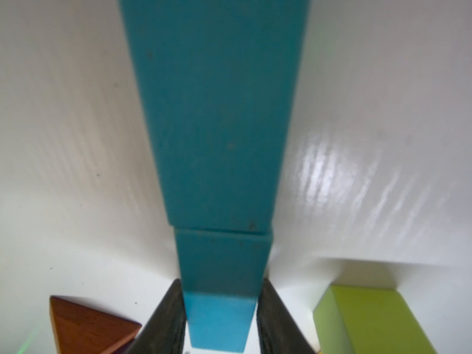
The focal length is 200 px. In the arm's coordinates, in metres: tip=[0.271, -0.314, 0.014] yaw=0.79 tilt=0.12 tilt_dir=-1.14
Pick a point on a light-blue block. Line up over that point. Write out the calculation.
Light-blue block: pixel (220, 320)
Going straight down, the gripper lands at: (222, 289)
Gap right in the image ~ -0.001 m
Gap up in the image ~ -0.005 m
Image right, in the arm's axes = (cos(yaw), sin(yaw)) = (cos(0.79), sin(0.79)) = (0.704, 0.710)
Image up, in the arm's axes = (-sin(yaw), cos(yaw)) = (-0.710, 0.704)
Move = gap right * image right + gap up * image up = -0.001 * (0.704, 0.710) + (-0.005) * (-0.710, 0.704) = (0.003, -0.004) m
New position = tip + move = (0.271, -0.314) + (0.003, -0.004) = (0.274, -0.318) m
Distance to move = sqrt(0.003**2 + (-0.004)**2) = 0.005 m
Lined up before moving (within 0.02 m)? 0.005 < 0.02, so yes
